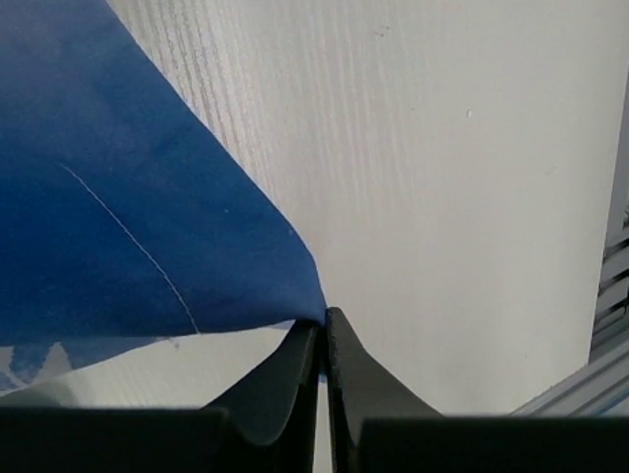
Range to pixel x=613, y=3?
27.1 centimeters.

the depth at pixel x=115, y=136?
17.0 centimeters.

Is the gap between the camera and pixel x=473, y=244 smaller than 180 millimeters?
No.

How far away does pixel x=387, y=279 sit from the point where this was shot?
26.3 centimeters.

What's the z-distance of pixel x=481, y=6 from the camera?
23.2 centimeters.

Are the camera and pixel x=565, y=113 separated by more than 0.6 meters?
No.

